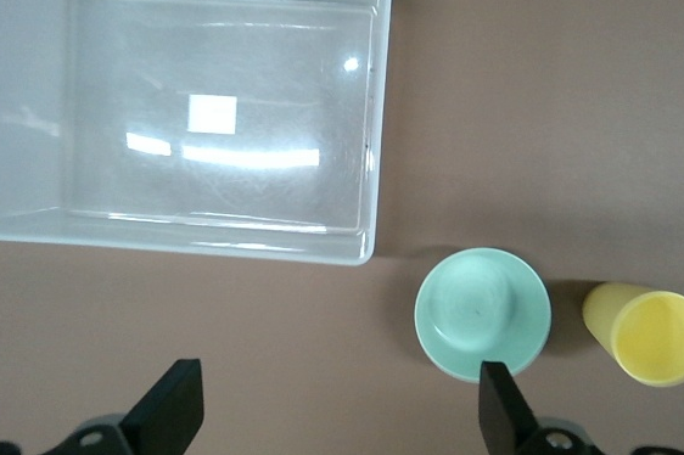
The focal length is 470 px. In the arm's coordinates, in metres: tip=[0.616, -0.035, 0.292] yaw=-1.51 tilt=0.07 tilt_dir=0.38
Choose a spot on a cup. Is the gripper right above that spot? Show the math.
Cup: at (652, 335)
Going straight down, the gripper lands at: (366, 267)
Error right in the picture ~ 0.255 m
Error up in the picture ~ -0.059 m
Picture right, in the arm's axes = (cos(yaw), sin(yaw)) = (cos(-1.51), sin(-1.51)) = (0.061, -0.998)
Picture up, in the arm's axes = (-sin(yaw), cos(yaw)) = (0.998, 0.061)
Move = error right * picture right + error up * picture up = 0.255 * (0.061, -0.998) + (-0.059) * (0.998, 0.061) = (-0.043, -0.258) m
Target = tip + move = (0.616, -0.035) + (-0.043, -0.258) = (0.573, -0.293) m
Distance to move = sqrt((-0.043)**2 + (-0.258)**2) = 0.262 m
Lined up (within 0.02 m)? 0.262 >= 0.02, so no
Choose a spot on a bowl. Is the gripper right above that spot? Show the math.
Bowl: at (481, 315)
Going straight down, the gripper lands at: (366, 267)
Error right in the picture ~ 0.111 m
Error up in the picture ~ -0.049 m
Picture right, in the arm's axes = (cos(yaw), sin(yaw)) = (cos(-1.51), sin(-1.51)) = (0.061, -0.998)
Picture up, in the arm's axes = (-sin(yaw), cos(yaw)) = (0.998, 0.061)
Move = error right * picture right + error up * picture up = 0.111 * (0.061, -0.998) + (-0.049) * (0.998, 0.061) = (-0.042, -0.114) m
Target = tip + move = (0.616, -0.035) + (-0.042, -0.114) = (0.574, -0.149) m
Distance to move = sqrt((-0.042)**2 + (-0.114)**2) = 0.121 m
Lined up (within 0.02 m)? 0.121 >= 0.02, so no
